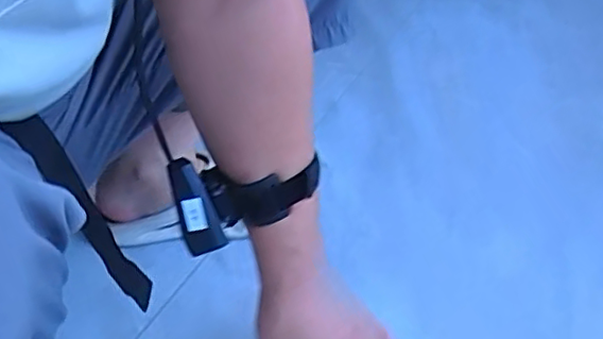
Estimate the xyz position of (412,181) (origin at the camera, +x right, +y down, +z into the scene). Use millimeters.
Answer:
(150, 15, 827)

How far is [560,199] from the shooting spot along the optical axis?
0.782 meters

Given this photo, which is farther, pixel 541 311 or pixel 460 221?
pixel 460 221

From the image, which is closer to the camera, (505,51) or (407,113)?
(407,113)

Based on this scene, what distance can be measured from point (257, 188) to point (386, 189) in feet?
1.304

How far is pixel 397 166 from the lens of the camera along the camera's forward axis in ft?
2.819

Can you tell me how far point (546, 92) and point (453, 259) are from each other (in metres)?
0.439

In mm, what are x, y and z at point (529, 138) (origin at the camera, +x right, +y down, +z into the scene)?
(329, -44, 872)

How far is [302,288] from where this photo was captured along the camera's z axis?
0.492m

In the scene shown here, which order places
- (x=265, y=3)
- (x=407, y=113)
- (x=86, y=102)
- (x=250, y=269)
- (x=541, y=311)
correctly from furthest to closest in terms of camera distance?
(x=407, y=113) > (x=250, y=269) > (x=541, y=311) > (x=86, y=102) > (x=265, y=3)

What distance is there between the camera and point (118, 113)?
54.9 centimetres

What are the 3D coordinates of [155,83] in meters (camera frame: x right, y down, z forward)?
(-0.128, -0.077, 0.558)

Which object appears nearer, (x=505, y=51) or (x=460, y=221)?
(x=460, y=221)

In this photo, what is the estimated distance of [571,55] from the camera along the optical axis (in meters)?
1.087

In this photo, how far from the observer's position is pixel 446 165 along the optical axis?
0.844 m

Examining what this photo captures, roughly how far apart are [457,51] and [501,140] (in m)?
0.277

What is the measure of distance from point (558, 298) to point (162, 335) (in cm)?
42.4

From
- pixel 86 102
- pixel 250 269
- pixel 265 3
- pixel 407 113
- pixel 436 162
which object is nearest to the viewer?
pixel 265 3

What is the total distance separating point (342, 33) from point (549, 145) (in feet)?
1.305

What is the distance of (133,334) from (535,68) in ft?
2.570

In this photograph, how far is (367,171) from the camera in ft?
2.802

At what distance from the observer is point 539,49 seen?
110.2cm

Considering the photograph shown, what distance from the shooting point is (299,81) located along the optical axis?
0.412 m
